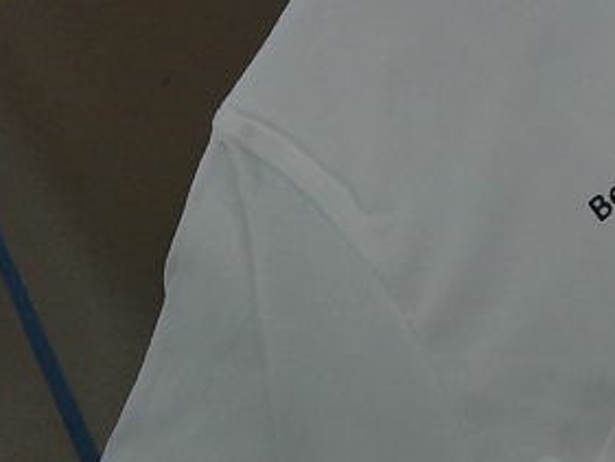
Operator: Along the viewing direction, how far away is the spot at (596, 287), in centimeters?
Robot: 31.8 cm
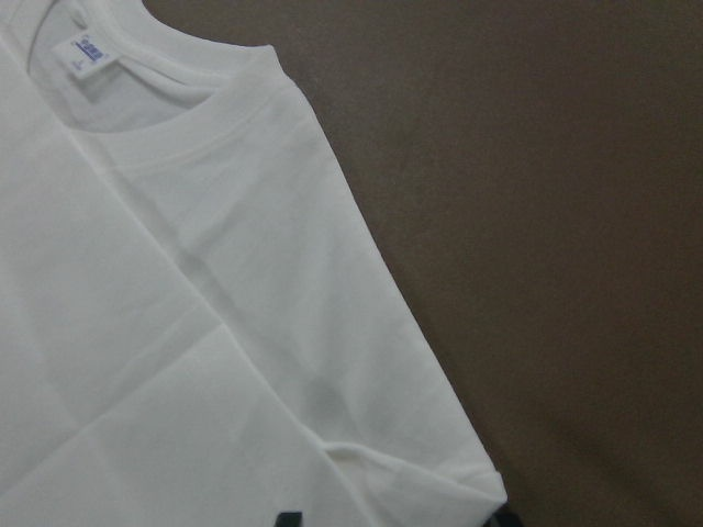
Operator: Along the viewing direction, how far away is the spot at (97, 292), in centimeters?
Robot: 20.8 cm
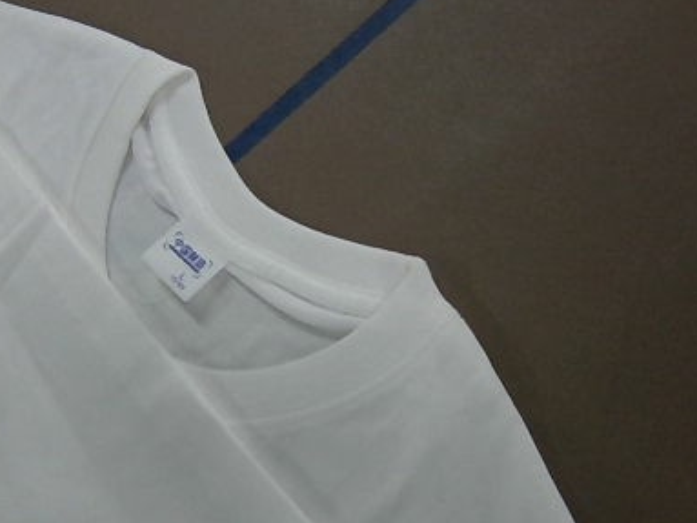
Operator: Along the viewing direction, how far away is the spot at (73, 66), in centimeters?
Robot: 40.3 cm
